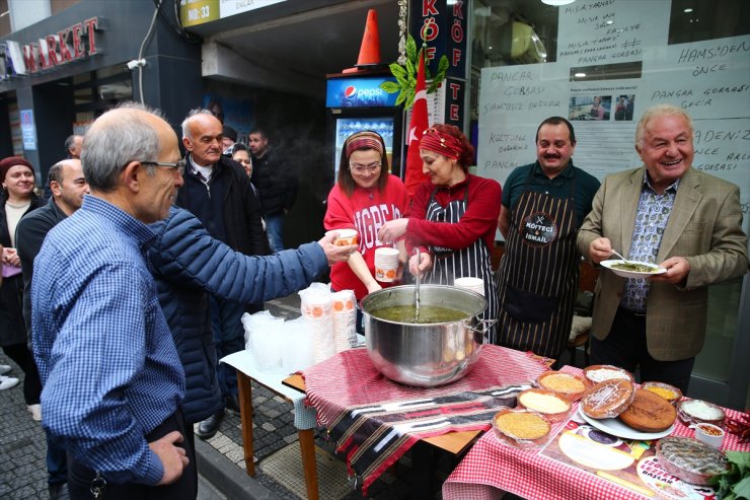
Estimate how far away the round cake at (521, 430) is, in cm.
157.0
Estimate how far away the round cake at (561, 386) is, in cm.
189.6
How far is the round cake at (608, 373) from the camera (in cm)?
198.2
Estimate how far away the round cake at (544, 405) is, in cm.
174.0
